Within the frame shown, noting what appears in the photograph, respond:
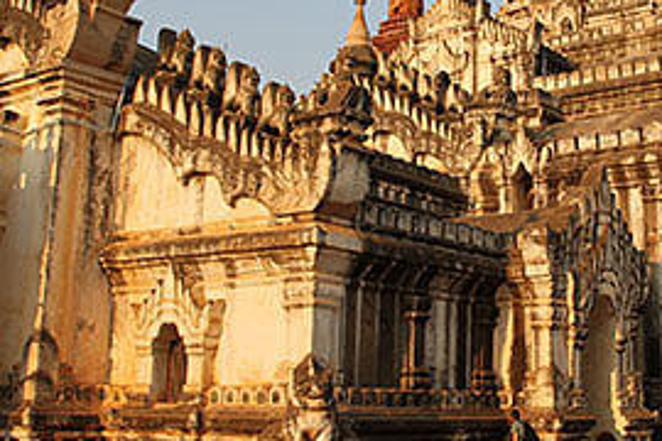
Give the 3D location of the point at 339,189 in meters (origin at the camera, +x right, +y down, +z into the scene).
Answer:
(0.16, -0.53, 19.32)

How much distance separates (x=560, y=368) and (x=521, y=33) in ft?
115

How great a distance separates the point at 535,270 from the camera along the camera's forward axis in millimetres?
23591

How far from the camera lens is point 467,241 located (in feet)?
76.2

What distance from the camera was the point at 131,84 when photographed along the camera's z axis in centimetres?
2356

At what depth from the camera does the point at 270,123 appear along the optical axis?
22778 millimetres

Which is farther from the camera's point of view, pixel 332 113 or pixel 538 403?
pixel 538 403

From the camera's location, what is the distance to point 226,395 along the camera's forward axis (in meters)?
20.2

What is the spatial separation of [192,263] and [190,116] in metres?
2.98

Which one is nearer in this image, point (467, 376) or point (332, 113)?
point (332, 113)

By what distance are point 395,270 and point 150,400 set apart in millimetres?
5172

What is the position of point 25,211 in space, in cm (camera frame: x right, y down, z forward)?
(-587, -20, 2282)

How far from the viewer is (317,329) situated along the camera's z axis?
19.1m

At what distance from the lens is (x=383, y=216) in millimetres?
21151

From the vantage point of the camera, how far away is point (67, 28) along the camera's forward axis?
22.5m

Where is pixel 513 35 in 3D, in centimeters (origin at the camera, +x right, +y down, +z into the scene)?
(935, -953, 5611)

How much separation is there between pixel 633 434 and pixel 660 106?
1516 cm

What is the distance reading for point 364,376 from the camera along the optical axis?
68.3 ft

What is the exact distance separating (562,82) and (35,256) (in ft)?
85.5

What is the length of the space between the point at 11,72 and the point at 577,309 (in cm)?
1296

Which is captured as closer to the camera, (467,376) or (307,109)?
(307,109)
